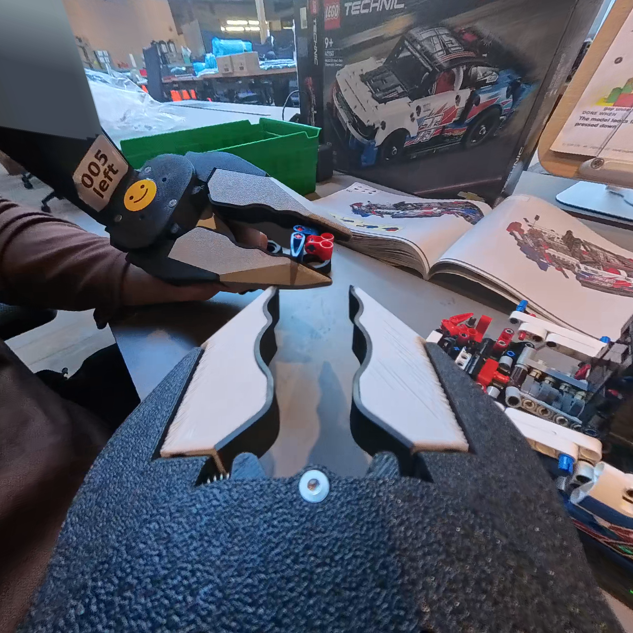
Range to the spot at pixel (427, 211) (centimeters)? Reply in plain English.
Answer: I'd say 38.2 cm.
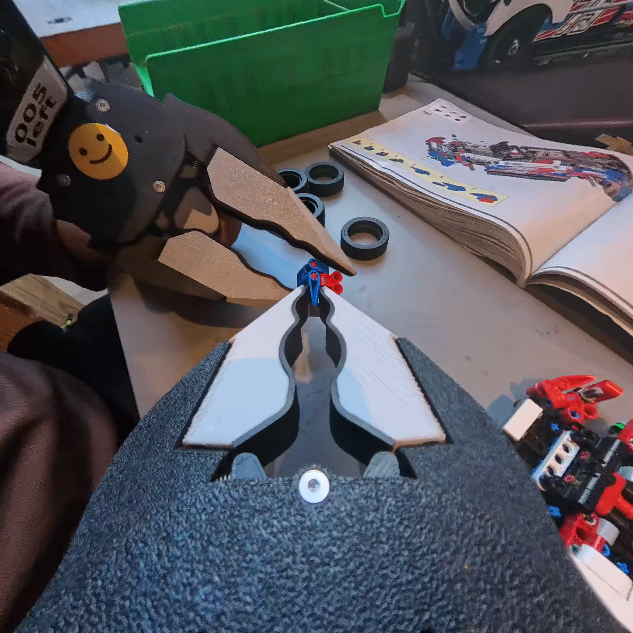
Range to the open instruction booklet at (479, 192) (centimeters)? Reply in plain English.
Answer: I'd say 23.8 cm.
